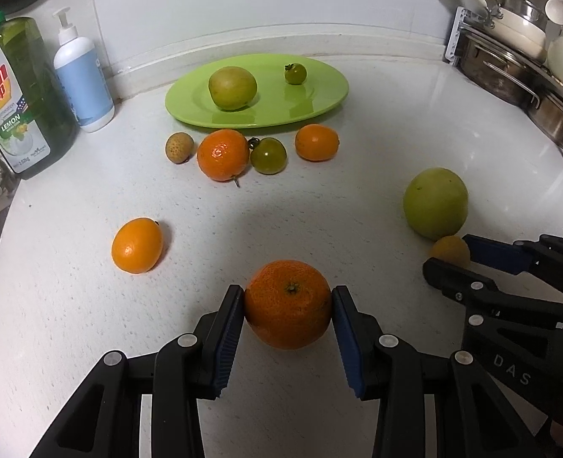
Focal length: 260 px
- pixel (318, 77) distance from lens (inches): 11.8
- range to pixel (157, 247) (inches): 6.0
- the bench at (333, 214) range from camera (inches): 7.3
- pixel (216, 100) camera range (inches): 9.5
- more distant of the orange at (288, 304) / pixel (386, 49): pixel (386, 49)
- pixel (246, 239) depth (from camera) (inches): 6.8
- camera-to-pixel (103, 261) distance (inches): 6.4
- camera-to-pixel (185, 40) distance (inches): 12.1
